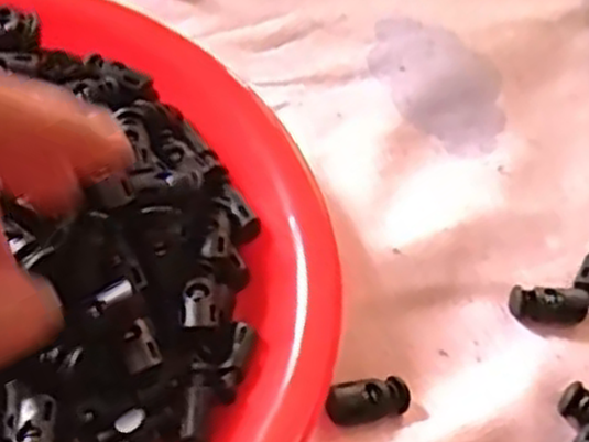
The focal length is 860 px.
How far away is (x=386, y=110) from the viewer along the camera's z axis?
0.389 metres

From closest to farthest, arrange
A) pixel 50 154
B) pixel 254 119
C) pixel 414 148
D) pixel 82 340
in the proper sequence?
1. pixel 50 154
2. pixel 82 340
3. pixel 254 119
4. pixel 414 148

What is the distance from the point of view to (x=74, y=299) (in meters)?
0.275

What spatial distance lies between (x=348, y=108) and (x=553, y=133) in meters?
0.091

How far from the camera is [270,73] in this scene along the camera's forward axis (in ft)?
1.298

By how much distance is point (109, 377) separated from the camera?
0.876ft

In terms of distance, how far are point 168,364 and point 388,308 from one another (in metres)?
0.086

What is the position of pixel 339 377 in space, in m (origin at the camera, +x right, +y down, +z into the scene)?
(0.015, 0.053, 0.294)

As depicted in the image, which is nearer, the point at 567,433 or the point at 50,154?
the point at 50,154

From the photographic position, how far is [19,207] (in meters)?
0.273

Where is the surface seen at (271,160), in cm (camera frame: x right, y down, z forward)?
(-0.9, -2.2, 33.1)

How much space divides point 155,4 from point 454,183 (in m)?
0.161

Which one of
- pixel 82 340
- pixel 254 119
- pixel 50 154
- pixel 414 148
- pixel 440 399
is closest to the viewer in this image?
pixel 50 154

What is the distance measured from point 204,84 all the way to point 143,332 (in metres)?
0.114

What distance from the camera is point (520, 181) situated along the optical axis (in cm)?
37.6

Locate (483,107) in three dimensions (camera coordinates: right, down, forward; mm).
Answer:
(83, -49, 400)

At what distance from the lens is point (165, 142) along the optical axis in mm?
322

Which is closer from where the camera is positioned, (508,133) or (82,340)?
(82,340)

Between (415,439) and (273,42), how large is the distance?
0.201 metres

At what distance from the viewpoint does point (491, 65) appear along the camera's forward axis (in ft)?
1.368

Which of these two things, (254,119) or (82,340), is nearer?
(82,340)

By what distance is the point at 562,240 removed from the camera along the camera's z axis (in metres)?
0.359
